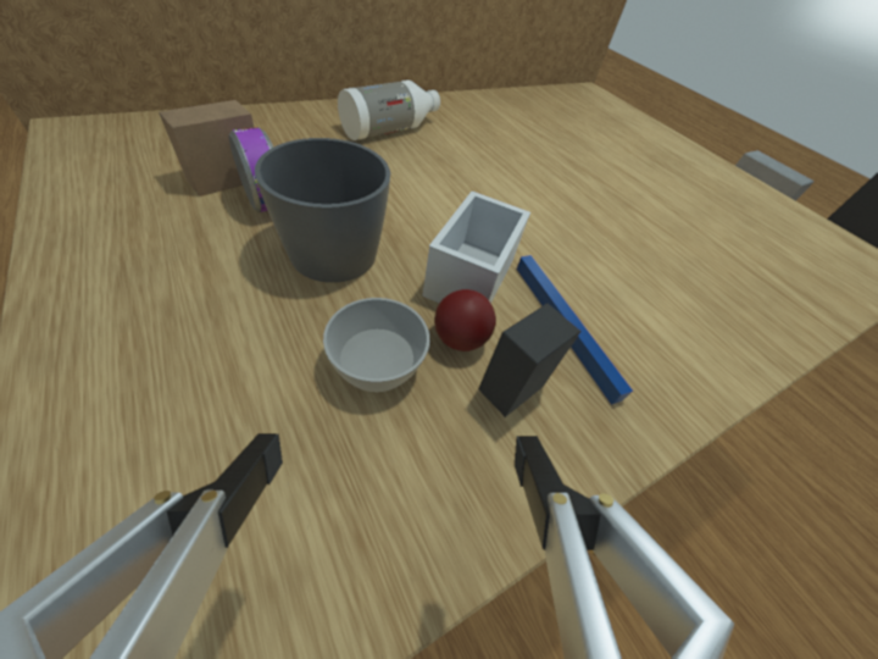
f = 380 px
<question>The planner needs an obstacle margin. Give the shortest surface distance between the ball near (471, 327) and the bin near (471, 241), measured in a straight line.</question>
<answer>About 5 mm.</answer>
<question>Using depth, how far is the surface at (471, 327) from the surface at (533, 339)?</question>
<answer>About 64 mm.</answer>
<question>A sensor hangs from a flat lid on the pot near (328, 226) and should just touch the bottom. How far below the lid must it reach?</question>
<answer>About 97 mm.</answer>
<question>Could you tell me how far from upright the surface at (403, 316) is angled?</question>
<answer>About 14°.</answer>
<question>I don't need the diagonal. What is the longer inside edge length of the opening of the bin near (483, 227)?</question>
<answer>About 97 mm.</answer>
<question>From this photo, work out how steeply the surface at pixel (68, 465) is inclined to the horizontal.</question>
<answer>About 0°.</answer>
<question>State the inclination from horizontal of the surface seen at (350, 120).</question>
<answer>About 90°.</answer>
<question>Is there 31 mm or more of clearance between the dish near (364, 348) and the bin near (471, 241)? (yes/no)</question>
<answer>Yes.</answer>
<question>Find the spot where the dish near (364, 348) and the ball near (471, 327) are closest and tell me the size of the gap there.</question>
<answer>About 13 mm.</answer>
